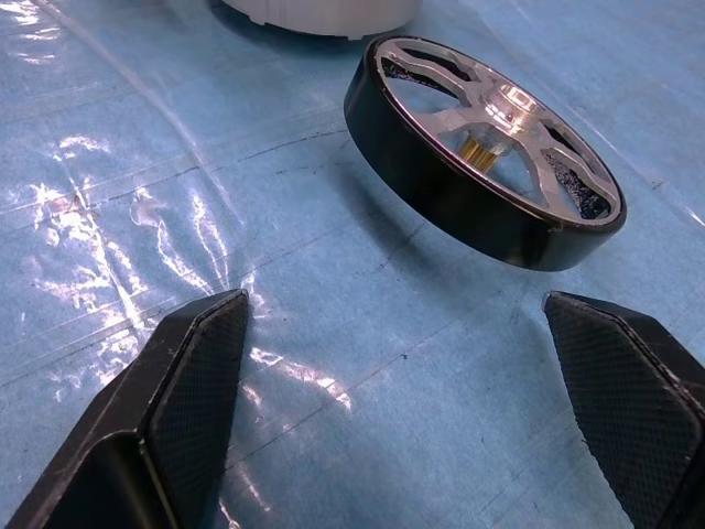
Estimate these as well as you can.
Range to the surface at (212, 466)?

Maybe 7.7 cm.

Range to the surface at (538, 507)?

Maybe 9.4 cm.

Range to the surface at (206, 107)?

Maybe 14.3 cm.

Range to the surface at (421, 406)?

Maybe 10.2 cm.

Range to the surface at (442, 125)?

Maybe 10.3 cm.

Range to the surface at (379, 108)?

Maybe 10.1 cm.

